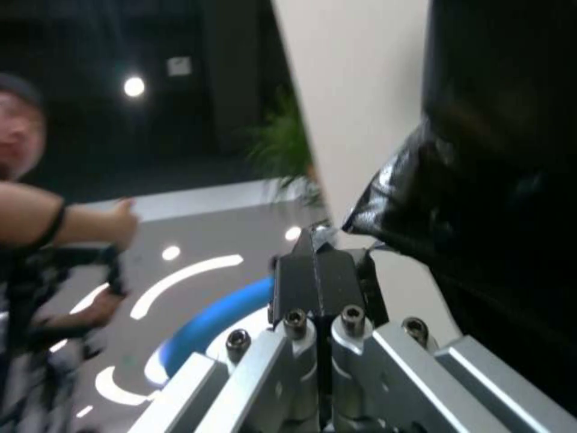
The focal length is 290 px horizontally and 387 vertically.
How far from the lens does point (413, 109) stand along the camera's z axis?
0.40m

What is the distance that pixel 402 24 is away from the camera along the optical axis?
1.281 feet
